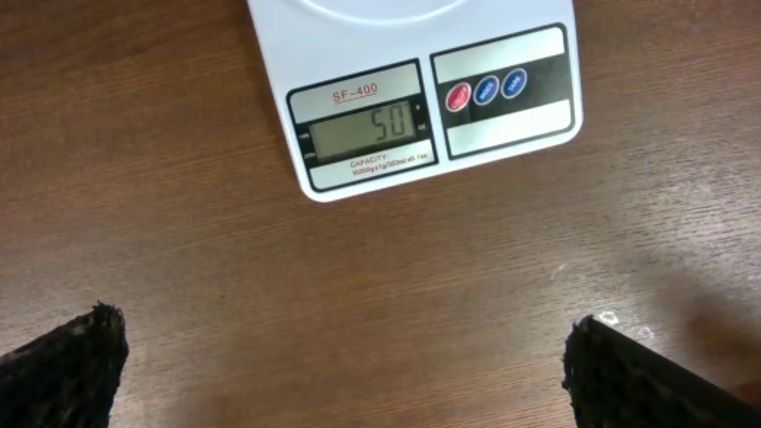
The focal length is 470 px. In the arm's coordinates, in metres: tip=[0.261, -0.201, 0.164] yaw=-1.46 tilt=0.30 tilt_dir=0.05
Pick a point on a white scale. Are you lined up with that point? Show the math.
White scale: at (422, 61)
Going straight down, the gripper lands at: (346, 192)
Gap right in the image ≈ 0.037 m
Gap up in the image ≈ 0.067 m
Image right, in the arm's axes = (cos(yaw), sin(yaw)) = (cos(-1.46), sin(-1.46)) = (0.111, -0.994)
Image up, in the arm's axes = (-sin(yaw), cos(yaw)) = (0.994, 0.111)
Move = gap right * image right + gap up * image up = 0.037 * (0.111, -0.994) + 0.067 * (0.994, 0.111) = (0.071, -0.029) m
Target = tip + move = (0.261, -0.201) + (0.071, -0.029) = (0.332, -0.230) m
Length of the move = sqrt(0.071^2 + (-0.029)^2) = 0.077 m
Lined up (within 0.02 m)? 0.077 >= 0.02, so no
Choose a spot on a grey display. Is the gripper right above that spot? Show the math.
Grey display: at (380, 127)
Going straight down, the gripper lands at: (346, 192)
Gap right in the image ≈ 0.017 m
Gap up in the image ≈ 0.035 m
Image right, in the arm's axes = (cos(yaw), sin(yaw)) = (cos(-1.46), sin(-1.46)) = (0.111, -0.994)
Image up, in the arm's axes = (-sin(yaw), cos(yaw)) = (0.994, 0.111)
Move = gap right * image right + gap up * image up = 0.017 * (0.111, -0.994) + 0.035 * (0.994, 0.111) = (0.037, -0.013) m
Target = tip + move = (0.261, -0.201) + (0.037, -0.013) = (0.298, -0.214) m
Length of the move = sqrt(0.037^2 + (-0.013)^2) = 0.039 m
Lined up (within 0.02 m)? 0.039 >= 0.02, so no
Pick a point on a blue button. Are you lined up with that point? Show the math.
Blue button: at (517, 79)
Going straight down, the gripper lands at: (346, 192)
Gap right in the image ≈ 0.086 m
Gap up in the image ≈ 0.060 m
Image right, in the arm's axes = (cos(yaw), sin(yaw)) = (cos(-1.46), sin(-1.46)) = (0.111, -0.994)
Image up, in the arm's axes = (-sin(yaw), cos(yaw)) = (0.994, 0.111)
Move = gap right * image right + gap up * image up = 0.086 * (0.111, -0.994) + 0.060 * (0.994, 0.111) = (0.069, -0.079) m
Target = tip + move = (0.261, -0.201) + (0.069, -0.079) = (0.330, -0.280) m
Length of the move = sqrt(0.069^2 + (-0.079)^2) = 0.105 m
Lined up (within 0.02 m)? 0.105 >= 0.02, so no
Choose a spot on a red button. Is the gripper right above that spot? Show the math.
Red button: at (459, 95)
Going straight down, the gripper lands at: (346, 192)
Gap right in the image ≈ 0.057 m
Gap up in the image ≈ 0.052 m
Image right, in the arm's axes = (cos(yaw), sin(yaw)) = (cos(-1.46), sin(-1.46)) = (0.111, -0.994)
Image up, in the arm's axes = (-sin(yaw), cos(yaw)) = (0.994, 0.111)
Move = gap right * image right + gap up * image up = 0.057 * (0.111, -0.994) + 0.052 * (0.994, 0.111) = (0.058, -0.051) m
Target = tip + move = (0.261, -0.201) + (0.058, -0.051) = (0.319, -0.252) m
Length of the move = sqrt(0.058^2 + (-0.051)^2) = 0.077 m
Lined up (within 0.02 m)? 0.077 >= 0.02, so no
